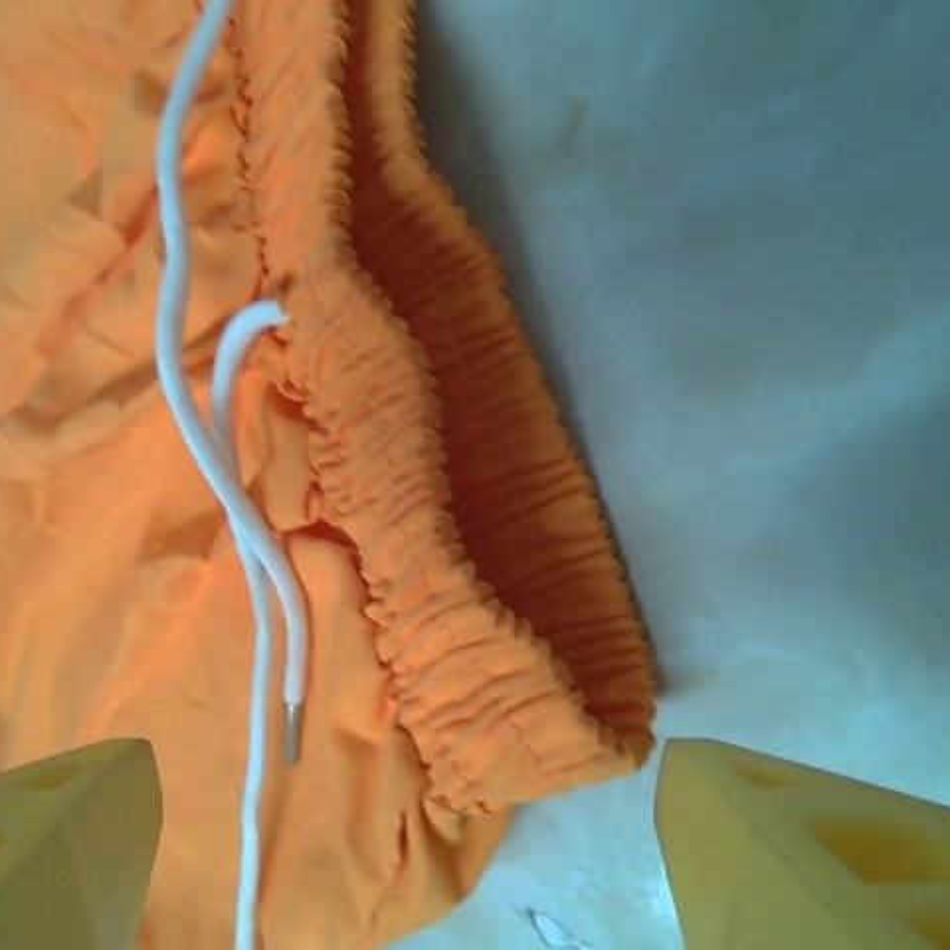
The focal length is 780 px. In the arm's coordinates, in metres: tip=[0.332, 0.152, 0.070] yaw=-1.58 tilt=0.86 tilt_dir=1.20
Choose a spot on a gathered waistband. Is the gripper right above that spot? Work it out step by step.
Gathered waistband: pixel (533, 654)
Going straight down, the gripper lands at: (635, 662)
Offset right in the picture ≈ -0.008 m
Offset up in the picture ≈ 0.004 m
Picture right, in the arm's axes = (cos(yaw), sin(yaw)) = (cos(-1.58), sin(-1.58)) = (-0.009, -1.000)
Picture up, in the arm's axes = (-sin(yaw), cos(yaw)) = (1.000, -0.009)
Move = offset right · picture right + offset up · picture up = -0.008 · (-0.009, -1.000) + 0.004 · (1.000, -0.009) = (0.004, 0.008) m
New position = tip + move = (0.332, 0.152) + (0.004, 0.008) = (0.336, 0.160) m
Length of the move = √(0.004² + 0.008²) = 0.009 m
Lined up (within 0.02 m)? 0.009 < 0.02, so yes
